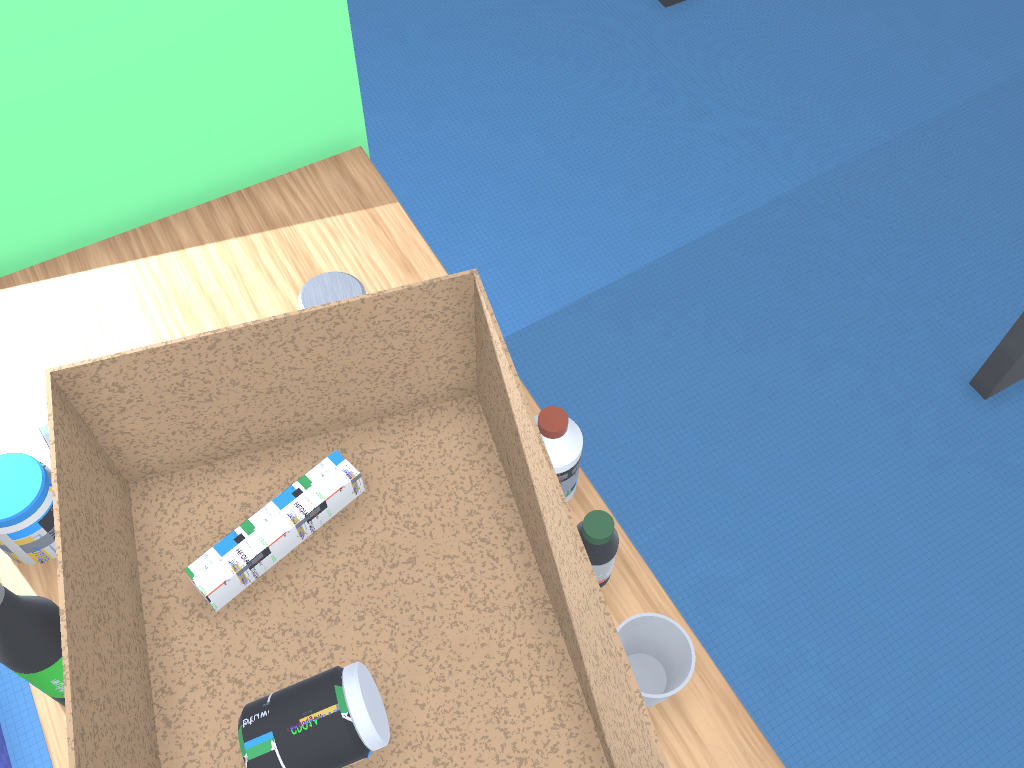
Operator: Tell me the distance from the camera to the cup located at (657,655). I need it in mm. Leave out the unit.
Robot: 918
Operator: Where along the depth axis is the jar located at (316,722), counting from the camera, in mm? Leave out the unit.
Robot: 797
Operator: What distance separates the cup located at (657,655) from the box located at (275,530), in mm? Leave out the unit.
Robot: 397
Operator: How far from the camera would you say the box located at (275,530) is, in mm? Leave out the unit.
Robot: 947
